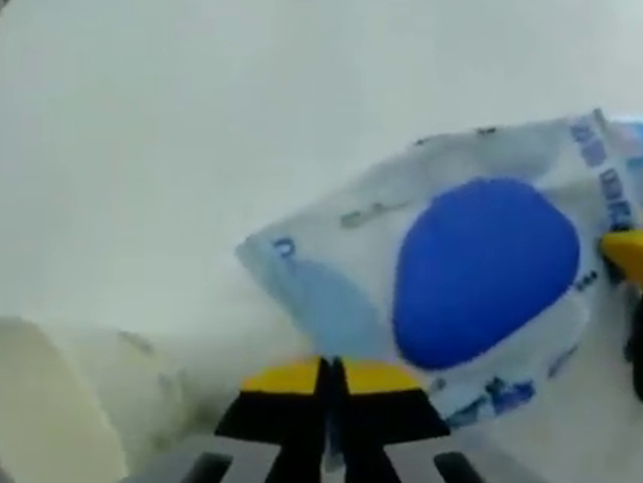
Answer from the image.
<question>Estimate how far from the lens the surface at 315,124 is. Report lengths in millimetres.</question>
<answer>Roughly 161 mm.</answer>
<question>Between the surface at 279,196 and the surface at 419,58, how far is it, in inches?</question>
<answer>About 4.9 in apart.</answer>
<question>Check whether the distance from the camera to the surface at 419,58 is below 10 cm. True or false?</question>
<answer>false</answer>
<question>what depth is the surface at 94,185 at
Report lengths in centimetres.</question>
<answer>15.5 cm from the camera.</answer>
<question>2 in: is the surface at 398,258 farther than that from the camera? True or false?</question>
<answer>true</answer>
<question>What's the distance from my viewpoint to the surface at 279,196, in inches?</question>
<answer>6.0 in or so.</answer>
